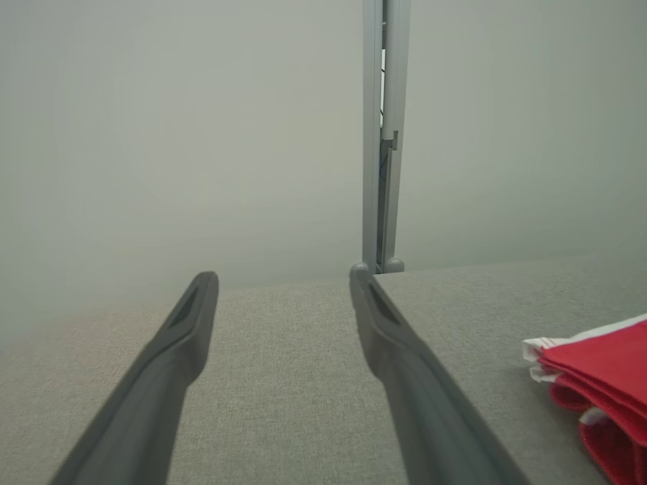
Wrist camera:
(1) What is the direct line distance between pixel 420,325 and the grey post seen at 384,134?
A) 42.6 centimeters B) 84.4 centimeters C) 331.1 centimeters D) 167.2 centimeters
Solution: A
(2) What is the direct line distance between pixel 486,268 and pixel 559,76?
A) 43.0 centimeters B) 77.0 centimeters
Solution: A
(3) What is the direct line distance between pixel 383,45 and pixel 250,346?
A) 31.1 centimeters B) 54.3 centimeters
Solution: B
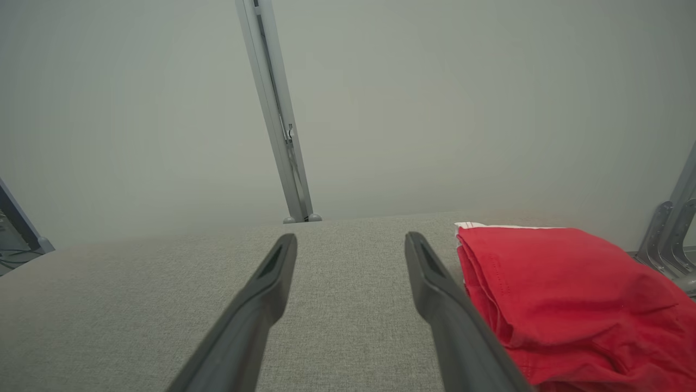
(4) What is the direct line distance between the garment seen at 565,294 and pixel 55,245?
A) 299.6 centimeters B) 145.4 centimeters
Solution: B
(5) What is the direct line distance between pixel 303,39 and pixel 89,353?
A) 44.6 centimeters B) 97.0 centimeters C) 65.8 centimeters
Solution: C
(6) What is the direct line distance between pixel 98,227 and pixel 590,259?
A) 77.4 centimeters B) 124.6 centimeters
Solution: B
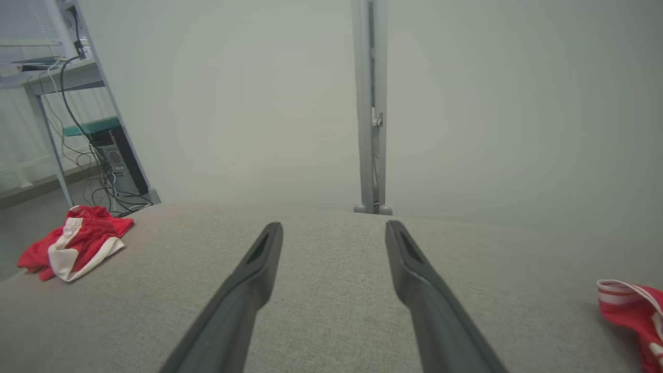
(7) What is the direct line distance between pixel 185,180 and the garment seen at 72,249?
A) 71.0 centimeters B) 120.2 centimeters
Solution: A
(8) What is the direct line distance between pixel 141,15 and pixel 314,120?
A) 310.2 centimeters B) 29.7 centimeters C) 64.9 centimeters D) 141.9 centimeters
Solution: C
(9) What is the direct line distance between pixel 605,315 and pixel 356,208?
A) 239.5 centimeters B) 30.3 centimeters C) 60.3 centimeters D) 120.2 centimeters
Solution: C
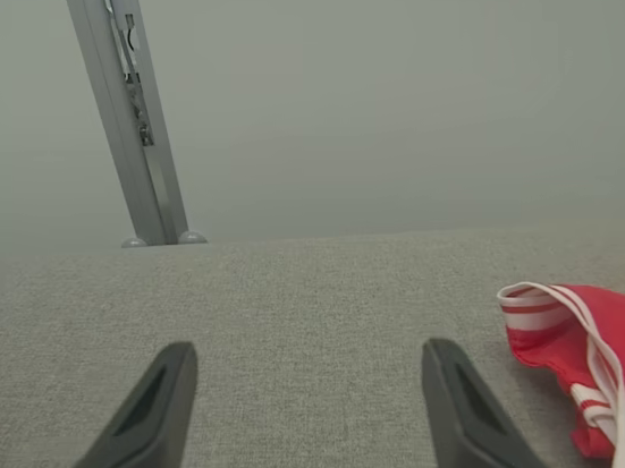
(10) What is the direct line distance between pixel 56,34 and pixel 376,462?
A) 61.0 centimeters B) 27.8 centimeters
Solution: A
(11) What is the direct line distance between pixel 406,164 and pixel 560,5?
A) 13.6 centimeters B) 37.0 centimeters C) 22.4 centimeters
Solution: C
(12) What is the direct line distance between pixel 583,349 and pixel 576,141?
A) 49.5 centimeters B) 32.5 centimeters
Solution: A
